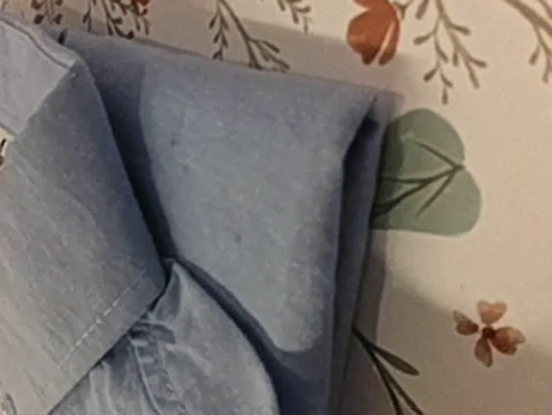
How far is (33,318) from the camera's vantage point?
0.478 feet

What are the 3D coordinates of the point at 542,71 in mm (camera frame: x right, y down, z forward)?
(34, -18, 68)

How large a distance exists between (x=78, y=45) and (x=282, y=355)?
9.8 centimetres

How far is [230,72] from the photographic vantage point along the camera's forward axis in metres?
0.104

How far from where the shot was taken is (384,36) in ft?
0.284

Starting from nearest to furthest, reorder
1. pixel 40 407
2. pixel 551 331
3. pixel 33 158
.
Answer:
pixel 551 331 → pixel 33 158 → pixel 40 407

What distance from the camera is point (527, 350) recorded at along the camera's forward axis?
0.253 ft

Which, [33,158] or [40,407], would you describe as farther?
[40,407]

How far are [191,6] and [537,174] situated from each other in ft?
0.278

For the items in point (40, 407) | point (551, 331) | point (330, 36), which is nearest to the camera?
point (551, 331)

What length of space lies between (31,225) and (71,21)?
0.265ft

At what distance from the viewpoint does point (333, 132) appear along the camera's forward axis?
0.285 ft

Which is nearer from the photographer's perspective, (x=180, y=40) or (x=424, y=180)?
(x=424, y=180)

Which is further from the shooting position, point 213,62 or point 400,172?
point 213,62

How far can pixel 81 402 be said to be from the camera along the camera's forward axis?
0.151m

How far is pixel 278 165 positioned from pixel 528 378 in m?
0.051

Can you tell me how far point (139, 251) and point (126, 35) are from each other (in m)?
0.065

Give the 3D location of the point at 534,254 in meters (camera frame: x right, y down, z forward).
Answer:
(0.035, 0.006, 0.074)

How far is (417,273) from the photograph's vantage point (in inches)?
3.57

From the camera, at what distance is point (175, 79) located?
0.113 metres

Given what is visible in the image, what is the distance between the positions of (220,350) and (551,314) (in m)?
0.060

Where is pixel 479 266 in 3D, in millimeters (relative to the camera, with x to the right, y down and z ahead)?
(30, 8, 81)

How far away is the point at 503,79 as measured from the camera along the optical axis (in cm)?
7.3
